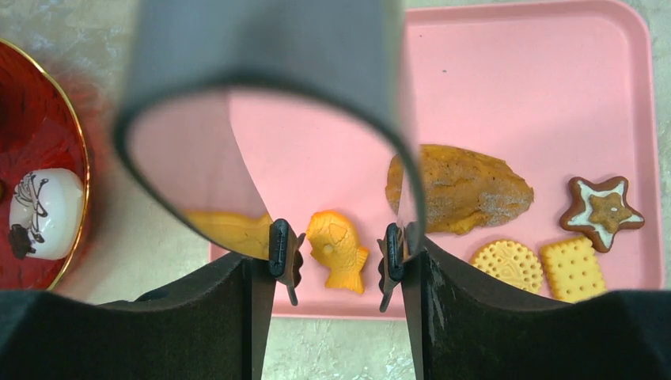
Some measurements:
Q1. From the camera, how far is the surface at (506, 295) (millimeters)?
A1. roughly 73 mm

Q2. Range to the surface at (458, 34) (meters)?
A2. roughly 0.253 m

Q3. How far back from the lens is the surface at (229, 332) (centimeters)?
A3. roughly 8.1 cm

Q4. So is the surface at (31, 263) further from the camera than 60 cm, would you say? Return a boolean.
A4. false

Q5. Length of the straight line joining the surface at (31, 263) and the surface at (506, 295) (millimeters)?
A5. roughly 346 mm

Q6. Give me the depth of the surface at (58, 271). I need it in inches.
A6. roughly 9.7 in

